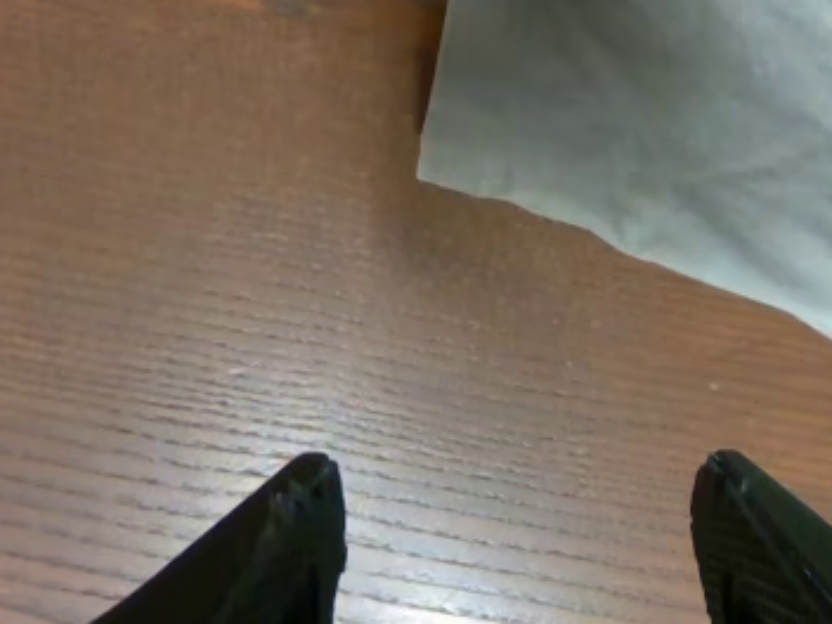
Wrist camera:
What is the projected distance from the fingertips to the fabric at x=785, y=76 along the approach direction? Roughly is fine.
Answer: The fabric at x=785, y=76 is 16 centimetres ahead.
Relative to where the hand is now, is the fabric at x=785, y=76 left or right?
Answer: It's right for the fabric at x=785, y=76.
